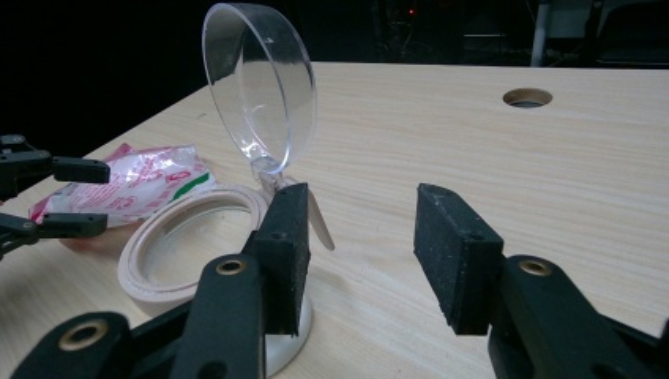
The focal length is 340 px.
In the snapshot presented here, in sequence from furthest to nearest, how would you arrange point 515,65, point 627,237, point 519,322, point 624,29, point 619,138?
1. point 515,65
2. point 624,29
3. point 619,138
4. point 627,237
5. point 519,322

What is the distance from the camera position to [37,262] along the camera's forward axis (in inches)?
13.29

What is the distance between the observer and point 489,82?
42.9 cm

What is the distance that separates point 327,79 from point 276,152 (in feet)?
1.285

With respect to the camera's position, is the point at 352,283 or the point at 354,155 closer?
the point at 352,283

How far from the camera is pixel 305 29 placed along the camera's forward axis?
157.9 cm

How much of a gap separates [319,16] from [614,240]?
5.180ft

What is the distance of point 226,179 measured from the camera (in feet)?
1.252

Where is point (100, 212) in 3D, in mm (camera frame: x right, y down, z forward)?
(-218, 21, 318)

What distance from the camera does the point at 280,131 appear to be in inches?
7.37

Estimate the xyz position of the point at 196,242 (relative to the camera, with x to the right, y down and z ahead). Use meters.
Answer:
(-0.081, 0.031, 0.202)

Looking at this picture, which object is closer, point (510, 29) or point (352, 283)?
point (352, 283)

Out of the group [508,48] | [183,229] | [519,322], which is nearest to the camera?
[519,322]

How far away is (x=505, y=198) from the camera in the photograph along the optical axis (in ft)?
0.902

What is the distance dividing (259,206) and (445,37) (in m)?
1.775

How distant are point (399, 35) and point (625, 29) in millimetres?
1191

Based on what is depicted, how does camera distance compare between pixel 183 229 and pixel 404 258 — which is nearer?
pixel 183 229

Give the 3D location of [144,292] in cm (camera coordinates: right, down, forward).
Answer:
(-8.4, 4.6, 15.2)

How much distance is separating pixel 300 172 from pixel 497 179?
188mm

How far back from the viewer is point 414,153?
34.6cm

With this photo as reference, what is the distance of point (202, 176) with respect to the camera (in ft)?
1.116

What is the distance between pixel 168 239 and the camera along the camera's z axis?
197 mm

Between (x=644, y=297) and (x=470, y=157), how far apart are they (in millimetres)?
166
